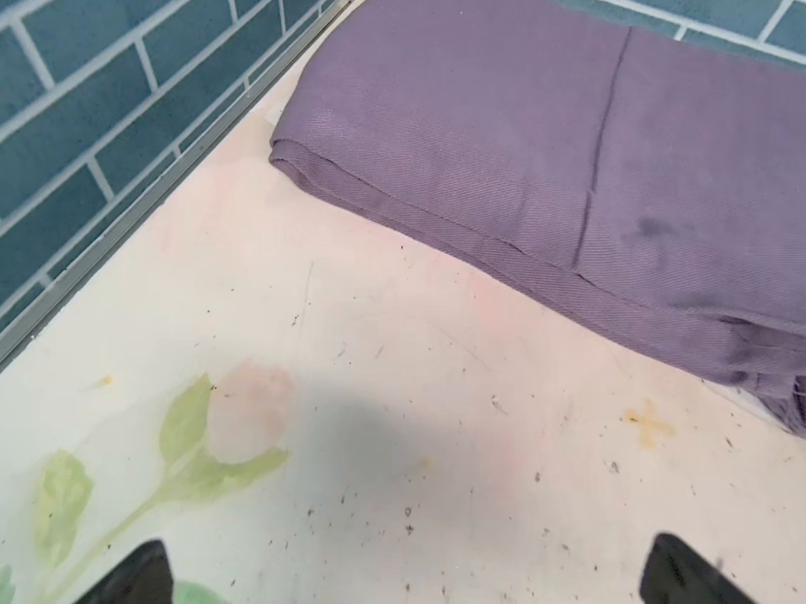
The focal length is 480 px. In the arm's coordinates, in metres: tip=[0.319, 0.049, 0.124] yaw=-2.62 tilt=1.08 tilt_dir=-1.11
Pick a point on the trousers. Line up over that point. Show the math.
Trousers: pixel (592, 167)
Going straight down, the gripper lands at: (369, 595)
Offset right in the picture ≈ 0.125 m
Offset up in the picture ≈ 0.201 m
Picture right, in the arm's axes = (cos(yaw), sin(yaw)) = (cos(-2.62), sin(-2.62)) = (-0.867, -0.498)
Picture up, in the arm's axes = (-sin(yaw), cos(yaw)) = (0.498, -0.867)
Move = offset right * picture right + offset up * picture up = 0.125 * (-0.867, -0.498) + 0.201 * (0.498, -0.867) = (-0.008, -0.237) m
New position = tip + move = (0.319, 0.049) + (-0.008, -0.237) = (0.311, -0.188) m
Length of the move = sqrt((-0.008)^2 + (-0.237)^2) = 0.237 m
Already lined up (within 0.02 m)? 0.237 >= 0.02, so no
